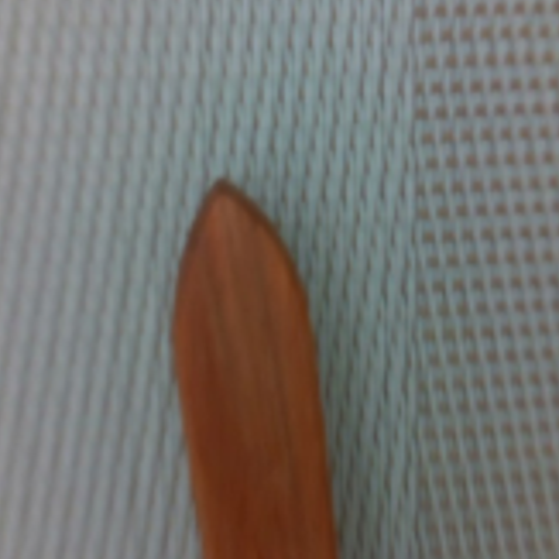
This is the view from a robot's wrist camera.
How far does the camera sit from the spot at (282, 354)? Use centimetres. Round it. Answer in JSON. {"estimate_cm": 10}
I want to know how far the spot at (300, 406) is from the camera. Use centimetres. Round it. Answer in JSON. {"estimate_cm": 10}
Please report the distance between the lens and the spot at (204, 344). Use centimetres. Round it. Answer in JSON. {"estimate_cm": 10}
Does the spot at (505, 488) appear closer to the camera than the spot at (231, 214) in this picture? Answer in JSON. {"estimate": false}
